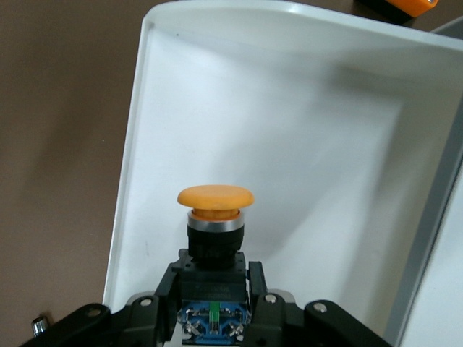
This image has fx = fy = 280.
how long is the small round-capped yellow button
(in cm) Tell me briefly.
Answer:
Roughly 4 cm at its longest.
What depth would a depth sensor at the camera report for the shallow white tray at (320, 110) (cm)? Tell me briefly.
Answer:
19 cm.
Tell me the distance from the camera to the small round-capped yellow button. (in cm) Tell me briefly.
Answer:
Around 13 cm.
